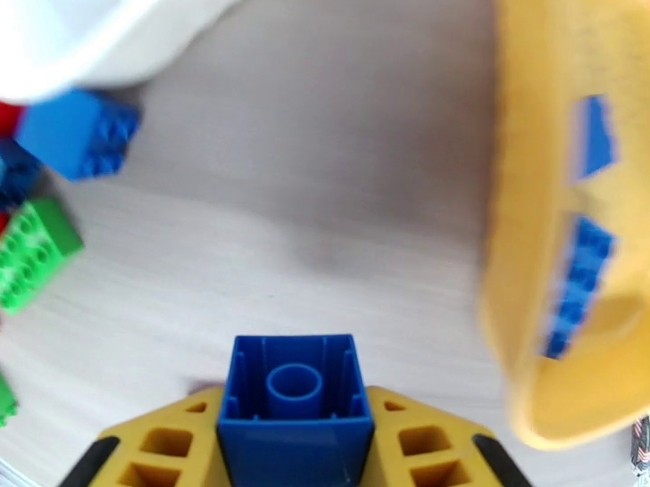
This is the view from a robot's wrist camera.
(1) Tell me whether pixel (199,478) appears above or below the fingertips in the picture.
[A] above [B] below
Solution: B
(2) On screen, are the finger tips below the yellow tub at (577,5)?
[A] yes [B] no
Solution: A
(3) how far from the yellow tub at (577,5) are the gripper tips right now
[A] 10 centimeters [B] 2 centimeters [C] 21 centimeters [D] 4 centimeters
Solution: C
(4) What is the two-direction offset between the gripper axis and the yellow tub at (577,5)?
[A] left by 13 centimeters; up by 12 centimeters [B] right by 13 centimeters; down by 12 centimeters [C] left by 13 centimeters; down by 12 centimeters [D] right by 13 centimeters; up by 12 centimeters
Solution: D
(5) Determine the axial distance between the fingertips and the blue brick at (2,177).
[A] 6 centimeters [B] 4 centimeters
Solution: A
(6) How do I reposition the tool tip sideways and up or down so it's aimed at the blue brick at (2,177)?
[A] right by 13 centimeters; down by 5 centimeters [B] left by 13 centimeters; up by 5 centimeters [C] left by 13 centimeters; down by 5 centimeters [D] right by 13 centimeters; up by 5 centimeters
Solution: B
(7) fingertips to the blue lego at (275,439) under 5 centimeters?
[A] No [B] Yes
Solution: B
